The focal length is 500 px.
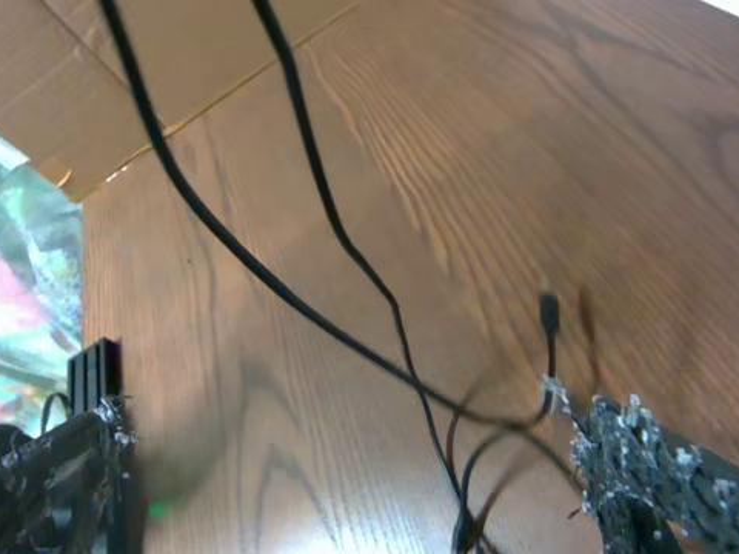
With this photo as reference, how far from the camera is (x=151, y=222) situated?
2.317 feet

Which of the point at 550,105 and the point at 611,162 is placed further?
the point at 550,105

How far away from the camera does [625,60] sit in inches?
20.17

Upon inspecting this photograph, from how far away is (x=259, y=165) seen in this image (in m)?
0.670

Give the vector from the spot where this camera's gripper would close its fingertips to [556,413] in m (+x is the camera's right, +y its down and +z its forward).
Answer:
(0.143, 0.065, 0.280)

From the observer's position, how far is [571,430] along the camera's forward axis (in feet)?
1.198

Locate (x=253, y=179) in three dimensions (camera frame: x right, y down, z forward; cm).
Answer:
(-15.6, -13.1, 65.9)

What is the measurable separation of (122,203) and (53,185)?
0.502 ft

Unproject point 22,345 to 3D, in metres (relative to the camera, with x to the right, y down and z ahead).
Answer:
(-0.756, 0.149, 1.026)

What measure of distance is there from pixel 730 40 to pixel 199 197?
0.615 m

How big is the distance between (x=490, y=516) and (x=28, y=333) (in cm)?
104.6

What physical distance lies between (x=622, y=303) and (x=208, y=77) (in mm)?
680

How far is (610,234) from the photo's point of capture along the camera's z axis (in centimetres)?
42.8

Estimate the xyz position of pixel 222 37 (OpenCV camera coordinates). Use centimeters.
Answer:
(-22.5, -36.6, 74.3)

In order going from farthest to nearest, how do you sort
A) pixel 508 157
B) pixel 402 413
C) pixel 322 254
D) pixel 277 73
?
1. pixel 277 73
2. pixel 322 254
3. pixel 508 157
4. pixel 402 413

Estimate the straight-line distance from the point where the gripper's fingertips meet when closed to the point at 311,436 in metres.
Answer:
0.364

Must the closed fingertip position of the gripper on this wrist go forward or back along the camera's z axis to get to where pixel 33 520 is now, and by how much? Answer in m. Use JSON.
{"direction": "back", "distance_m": 0.022}

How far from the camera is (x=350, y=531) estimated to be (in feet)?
1.270

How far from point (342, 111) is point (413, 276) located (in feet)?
0.943

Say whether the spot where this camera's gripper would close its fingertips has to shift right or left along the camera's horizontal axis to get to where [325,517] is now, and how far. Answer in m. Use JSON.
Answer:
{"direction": "left", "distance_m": 0.028}

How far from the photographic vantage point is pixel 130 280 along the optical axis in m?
0.657

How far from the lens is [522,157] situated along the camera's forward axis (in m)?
0.502

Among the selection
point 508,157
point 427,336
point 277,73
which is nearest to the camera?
point 427,336

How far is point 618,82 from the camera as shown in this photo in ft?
1.652

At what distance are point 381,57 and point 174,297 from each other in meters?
0.421

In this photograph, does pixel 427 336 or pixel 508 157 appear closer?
pixel 427 336

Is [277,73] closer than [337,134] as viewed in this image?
No
